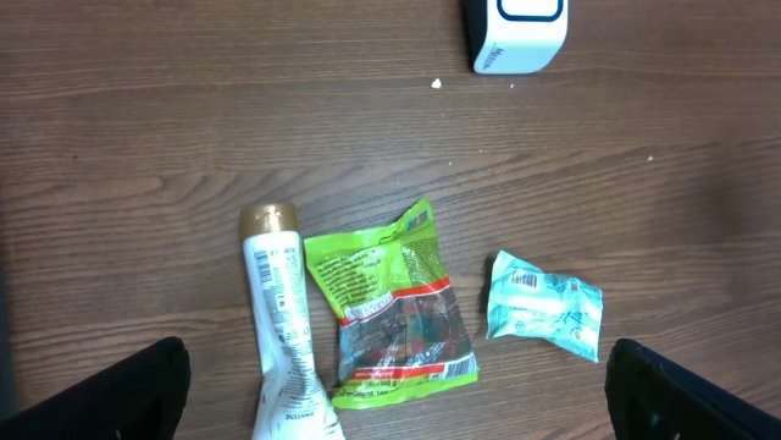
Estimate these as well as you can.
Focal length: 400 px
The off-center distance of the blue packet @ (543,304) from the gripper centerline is 6in right.
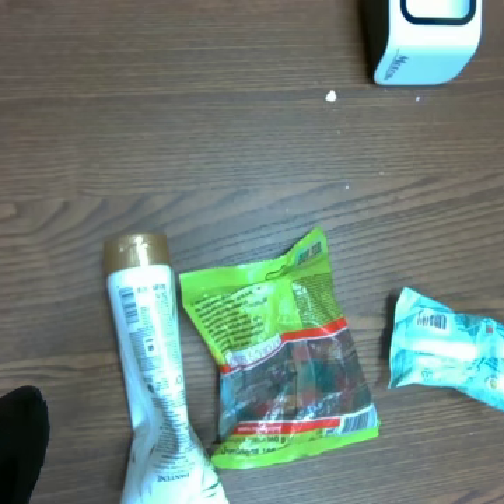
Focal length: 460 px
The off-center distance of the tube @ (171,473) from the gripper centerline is 3in left.
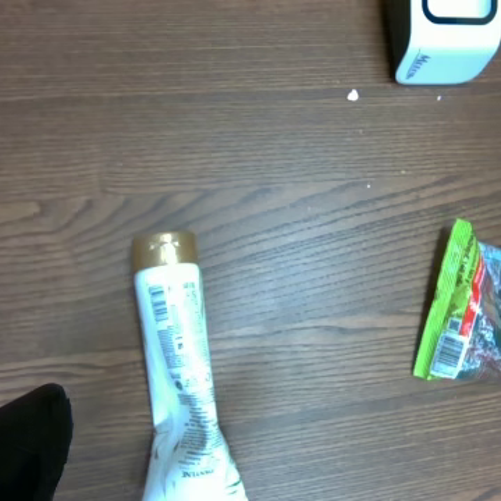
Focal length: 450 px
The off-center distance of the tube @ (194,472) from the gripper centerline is 3in left.
